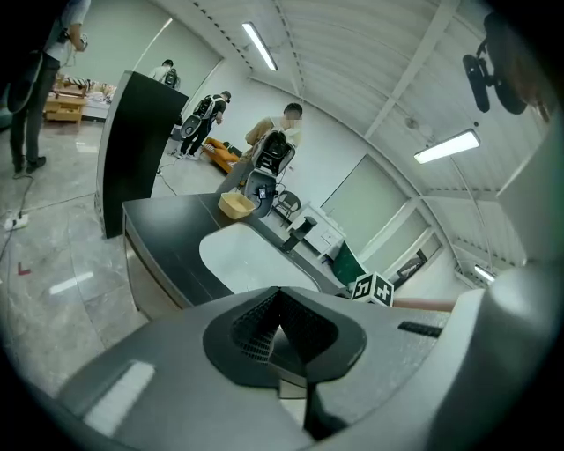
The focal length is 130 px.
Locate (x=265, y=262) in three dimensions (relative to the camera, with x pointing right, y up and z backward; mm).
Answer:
(-62, -176, -558)

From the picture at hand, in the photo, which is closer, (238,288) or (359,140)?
(238,288)

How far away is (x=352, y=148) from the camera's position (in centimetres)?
272.9

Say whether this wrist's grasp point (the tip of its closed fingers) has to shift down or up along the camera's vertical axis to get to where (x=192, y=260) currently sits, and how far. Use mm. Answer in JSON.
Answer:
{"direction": "down", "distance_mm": 35}

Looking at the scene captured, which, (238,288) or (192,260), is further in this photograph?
(238,288)

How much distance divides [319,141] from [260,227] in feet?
10.573

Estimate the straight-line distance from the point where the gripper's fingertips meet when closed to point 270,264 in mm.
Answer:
469

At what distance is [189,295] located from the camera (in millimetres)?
200

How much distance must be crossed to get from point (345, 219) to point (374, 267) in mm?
1565

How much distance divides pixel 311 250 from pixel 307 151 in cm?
241.9

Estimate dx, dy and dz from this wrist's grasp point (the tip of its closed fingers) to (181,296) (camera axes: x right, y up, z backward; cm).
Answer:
(-18.7, -8.4, -8.0)

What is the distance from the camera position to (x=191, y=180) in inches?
80.22

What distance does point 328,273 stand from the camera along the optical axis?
2616 millimetres

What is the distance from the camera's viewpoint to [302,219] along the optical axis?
2.794 metres

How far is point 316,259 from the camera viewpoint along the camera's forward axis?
2.792 m

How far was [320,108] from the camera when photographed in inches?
99.97

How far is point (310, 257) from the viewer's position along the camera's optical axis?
266.6cm

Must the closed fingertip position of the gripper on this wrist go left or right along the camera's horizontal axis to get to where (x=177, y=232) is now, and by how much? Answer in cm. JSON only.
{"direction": "left", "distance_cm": 26.4}

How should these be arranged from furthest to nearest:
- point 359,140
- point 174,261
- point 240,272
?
point 359,140 → point 240,272 → point 174,261

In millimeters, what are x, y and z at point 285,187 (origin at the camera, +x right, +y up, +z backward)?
(154, 875, -3300)

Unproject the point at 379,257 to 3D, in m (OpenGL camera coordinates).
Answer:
(2.609, -0.951, -2.940)

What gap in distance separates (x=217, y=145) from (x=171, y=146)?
3.846 feet

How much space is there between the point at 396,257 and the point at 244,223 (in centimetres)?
407.0

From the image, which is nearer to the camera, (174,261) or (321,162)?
(174,261)

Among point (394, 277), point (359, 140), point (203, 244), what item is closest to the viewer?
point (203, 244)

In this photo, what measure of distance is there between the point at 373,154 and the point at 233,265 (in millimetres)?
3706

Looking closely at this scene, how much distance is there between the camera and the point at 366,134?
2253mm
